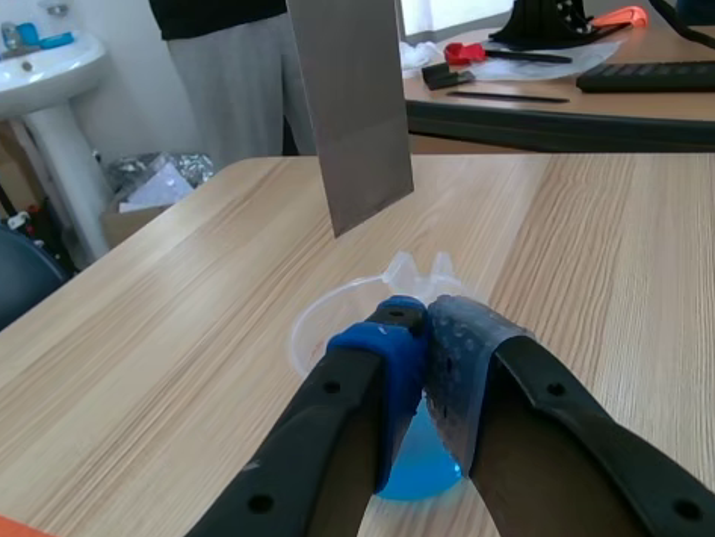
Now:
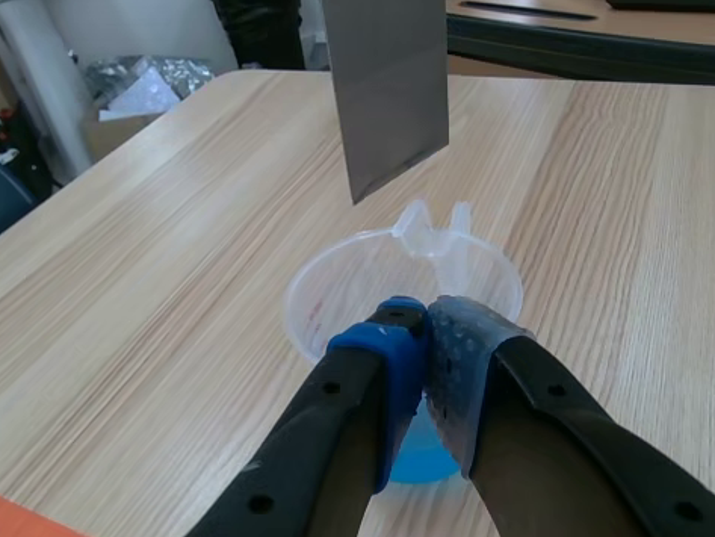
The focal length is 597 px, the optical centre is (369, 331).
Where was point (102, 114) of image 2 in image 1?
[121, 206]
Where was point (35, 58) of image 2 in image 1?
[62, 158]
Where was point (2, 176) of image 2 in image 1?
[38, 256]
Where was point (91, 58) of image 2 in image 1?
[113, 156]
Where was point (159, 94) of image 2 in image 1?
[175, 186]
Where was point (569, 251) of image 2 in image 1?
[547, 299]
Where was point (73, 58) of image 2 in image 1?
[96, 157]
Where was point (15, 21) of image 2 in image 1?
[46, 128]
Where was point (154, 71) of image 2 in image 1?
[171, 166]
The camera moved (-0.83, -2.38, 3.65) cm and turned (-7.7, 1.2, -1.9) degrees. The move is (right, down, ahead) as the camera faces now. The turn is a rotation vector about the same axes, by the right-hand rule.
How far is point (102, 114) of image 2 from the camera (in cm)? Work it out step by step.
Same point in image 1: (121, 206)
Lens distortion: small
With the camera's turn undone = (121, 206) rotated by (7.7, -1.2, 1.9) degrees = (102, 109)
Disparity in y = 109 - 114 = -5 px, too small to triangulate
Depth ≈ 201.1 cm
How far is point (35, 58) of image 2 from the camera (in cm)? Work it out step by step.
Same point in image 1: (62, 158)
Lens distortion: small
With the camera's turn undone = (62, 158) rotated by (7.7, -1.2, 1.9) degrees = (37, 53)
Disparity in y = 53 - 58 = -5 px, too small to triangulate
Depth ≈ 198.5 cm
